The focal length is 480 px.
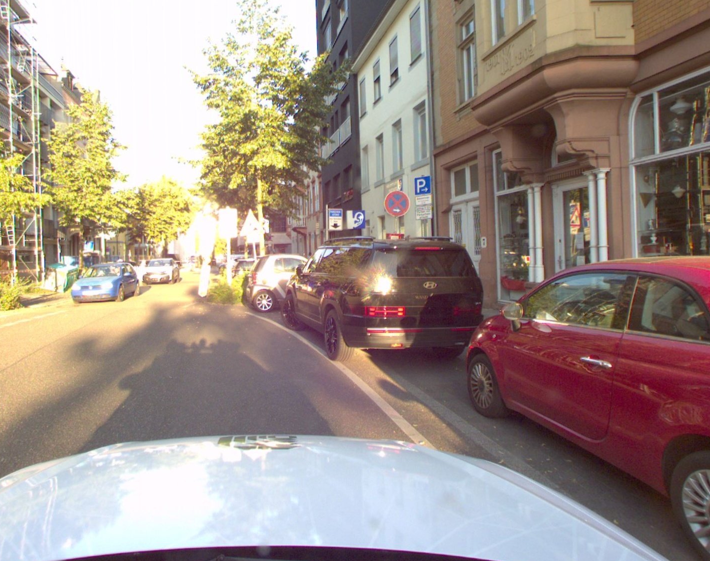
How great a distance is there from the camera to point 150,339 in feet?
27.3

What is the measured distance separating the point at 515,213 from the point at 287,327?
682 cm

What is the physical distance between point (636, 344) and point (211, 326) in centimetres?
813

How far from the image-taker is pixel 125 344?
307 inches

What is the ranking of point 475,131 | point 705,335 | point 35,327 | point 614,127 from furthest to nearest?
point 475,131, point 35,327, point 614,127, point 705,335

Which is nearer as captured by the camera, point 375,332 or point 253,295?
point 375,332

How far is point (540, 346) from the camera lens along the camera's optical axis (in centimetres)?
407

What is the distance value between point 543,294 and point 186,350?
17.3 feet

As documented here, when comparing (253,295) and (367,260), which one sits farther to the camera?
(253,295)

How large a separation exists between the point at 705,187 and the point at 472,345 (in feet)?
38.2

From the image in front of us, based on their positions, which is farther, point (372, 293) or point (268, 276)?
point (268, 276)

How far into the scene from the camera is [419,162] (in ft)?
55.0

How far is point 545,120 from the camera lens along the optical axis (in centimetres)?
1015

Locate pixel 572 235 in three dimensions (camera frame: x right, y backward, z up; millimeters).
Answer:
(4086, -10699, 920)

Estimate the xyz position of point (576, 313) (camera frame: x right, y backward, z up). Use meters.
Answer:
(1.64, -4.26, -0.24)

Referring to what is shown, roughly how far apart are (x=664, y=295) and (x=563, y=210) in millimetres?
7723

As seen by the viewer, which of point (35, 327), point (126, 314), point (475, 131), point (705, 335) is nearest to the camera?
point (705, 335)

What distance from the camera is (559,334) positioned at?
390 centimetres

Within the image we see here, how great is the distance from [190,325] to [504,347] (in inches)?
284

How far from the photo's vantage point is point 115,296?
15.7 meters

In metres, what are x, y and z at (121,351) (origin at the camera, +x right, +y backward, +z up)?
(-3.73, -7.17, -1.14)

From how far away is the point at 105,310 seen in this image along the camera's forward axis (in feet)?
42.8

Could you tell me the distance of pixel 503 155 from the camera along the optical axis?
1059 cm
